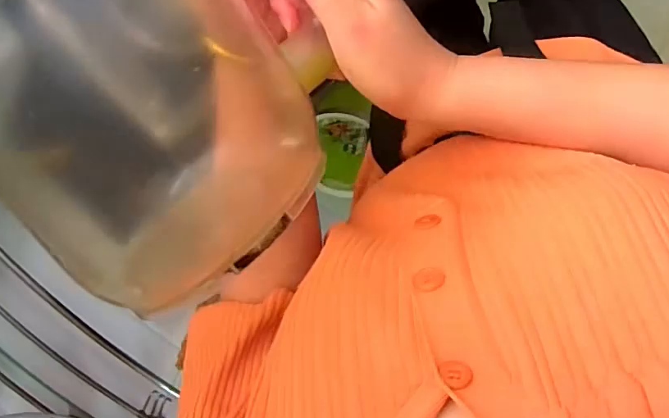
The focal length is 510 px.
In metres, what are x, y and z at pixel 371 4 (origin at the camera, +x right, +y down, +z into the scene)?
(0.017, -0.099, 0.232)

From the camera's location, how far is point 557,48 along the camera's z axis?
1.202 ft

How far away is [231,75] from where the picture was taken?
0.28 m

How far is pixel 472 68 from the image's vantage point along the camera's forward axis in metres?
0.25

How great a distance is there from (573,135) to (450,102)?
2.89 inches

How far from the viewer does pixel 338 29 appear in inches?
9.27

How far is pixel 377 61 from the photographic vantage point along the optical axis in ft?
0.79

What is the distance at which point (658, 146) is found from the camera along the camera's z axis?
239mm

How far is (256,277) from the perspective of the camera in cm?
36.8

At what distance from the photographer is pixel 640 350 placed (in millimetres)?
153

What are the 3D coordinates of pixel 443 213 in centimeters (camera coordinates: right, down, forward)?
(5.8, 0.3, 26.7)

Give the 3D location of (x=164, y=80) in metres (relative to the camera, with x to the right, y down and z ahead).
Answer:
(-0.196, -0.137, 0.535)

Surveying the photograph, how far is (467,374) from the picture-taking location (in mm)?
186
